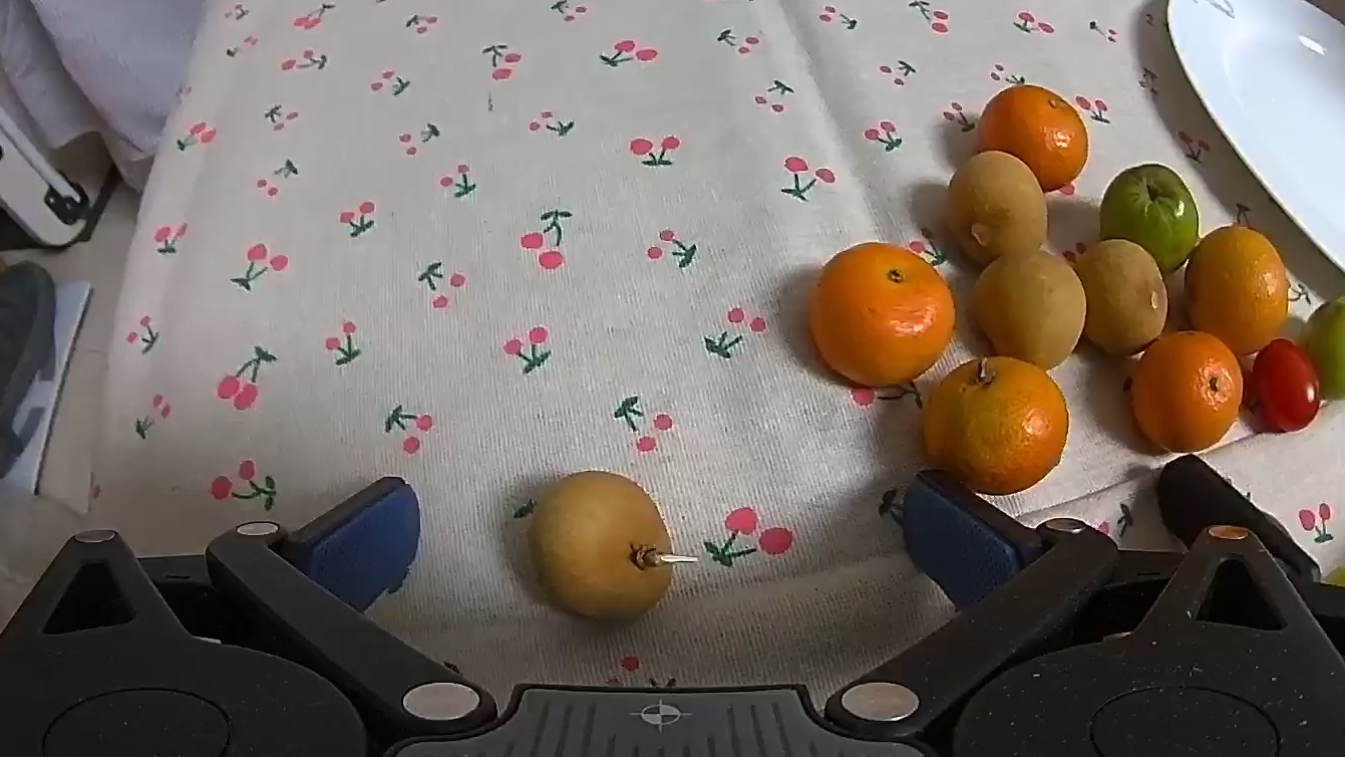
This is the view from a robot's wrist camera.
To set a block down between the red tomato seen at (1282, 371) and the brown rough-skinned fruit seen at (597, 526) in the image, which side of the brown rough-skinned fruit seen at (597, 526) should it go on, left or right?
right

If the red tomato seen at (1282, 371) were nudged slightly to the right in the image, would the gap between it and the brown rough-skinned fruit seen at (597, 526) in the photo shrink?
no

